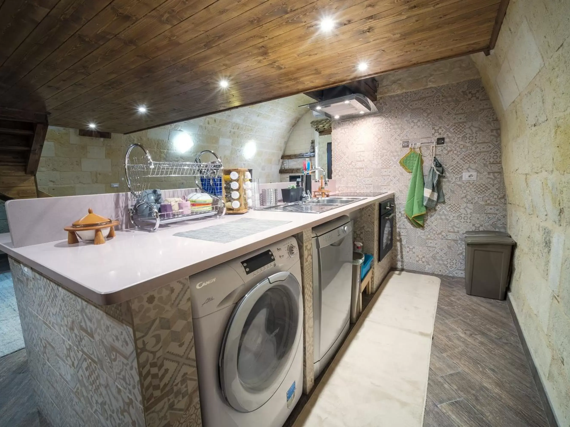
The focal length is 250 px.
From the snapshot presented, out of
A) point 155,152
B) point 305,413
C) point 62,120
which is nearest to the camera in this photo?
point 305,413

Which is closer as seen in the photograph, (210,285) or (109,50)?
(210,285)

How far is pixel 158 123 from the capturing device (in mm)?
4251

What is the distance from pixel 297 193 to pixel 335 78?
1.24 metres

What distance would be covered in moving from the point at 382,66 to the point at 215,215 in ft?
6.51

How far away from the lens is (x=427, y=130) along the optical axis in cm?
286

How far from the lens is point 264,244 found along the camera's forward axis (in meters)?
0.99

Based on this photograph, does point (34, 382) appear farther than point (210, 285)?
Yes

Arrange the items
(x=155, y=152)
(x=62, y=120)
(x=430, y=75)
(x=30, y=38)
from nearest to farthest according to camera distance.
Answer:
1. (x=30, y=38)
2. (x=430, y=75)
3. (x=62, y=120)
4. (x=155, y=152)

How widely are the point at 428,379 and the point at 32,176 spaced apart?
5.19 m

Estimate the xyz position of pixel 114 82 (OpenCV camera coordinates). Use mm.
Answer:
(-1700, -1309, 2528)

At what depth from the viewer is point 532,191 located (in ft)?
5.11

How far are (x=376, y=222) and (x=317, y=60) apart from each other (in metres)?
1.54

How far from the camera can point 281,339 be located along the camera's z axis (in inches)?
45.8

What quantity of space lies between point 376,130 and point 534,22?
2.02m

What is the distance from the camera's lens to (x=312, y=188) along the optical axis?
10.6 ft

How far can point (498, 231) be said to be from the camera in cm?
254

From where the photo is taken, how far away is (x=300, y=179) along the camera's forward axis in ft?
8.90

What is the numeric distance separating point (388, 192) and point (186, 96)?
8.99 feet

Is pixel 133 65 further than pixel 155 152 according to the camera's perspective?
No

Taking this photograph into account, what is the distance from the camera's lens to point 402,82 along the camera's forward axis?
2.92m

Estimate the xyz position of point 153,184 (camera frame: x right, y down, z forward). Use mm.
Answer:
(-2569, -573, 4942)

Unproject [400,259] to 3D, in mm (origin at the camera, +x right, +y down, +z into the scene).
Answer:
(1504, 601, 3218)
